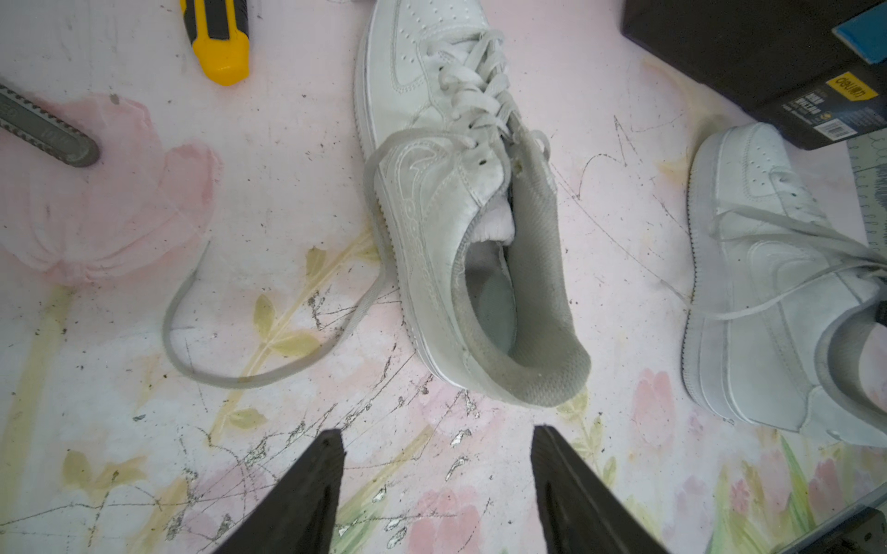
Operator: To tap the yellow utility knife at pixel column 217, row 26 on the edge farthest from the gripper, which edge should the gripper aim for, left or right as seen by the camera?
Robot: left
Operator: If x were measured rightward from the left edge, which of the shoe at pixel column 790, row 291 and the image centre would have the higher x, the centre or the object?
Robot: the object
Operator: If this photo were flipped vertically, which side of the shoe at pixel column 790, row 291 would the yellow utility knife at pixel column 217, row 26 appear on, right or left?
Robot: left
